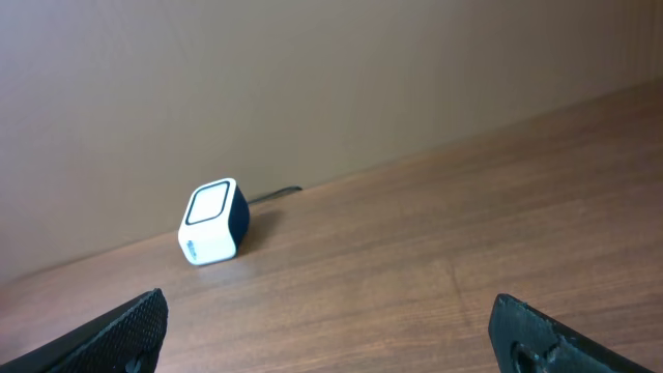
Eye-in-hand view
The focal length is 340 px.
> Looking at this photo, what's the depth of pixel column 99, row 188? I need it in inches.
25.8 in
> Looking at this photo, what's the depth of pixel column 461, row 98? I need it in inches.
22.2 in
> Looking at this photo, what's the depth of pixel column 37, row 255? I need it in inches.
28.8 in
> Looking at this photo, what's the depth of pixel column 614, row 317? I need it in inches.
9.6 in
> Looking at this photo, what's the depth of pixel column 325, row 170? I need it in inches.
24.8 in
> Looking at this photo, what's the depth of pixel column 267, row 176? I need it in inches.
25.1 in
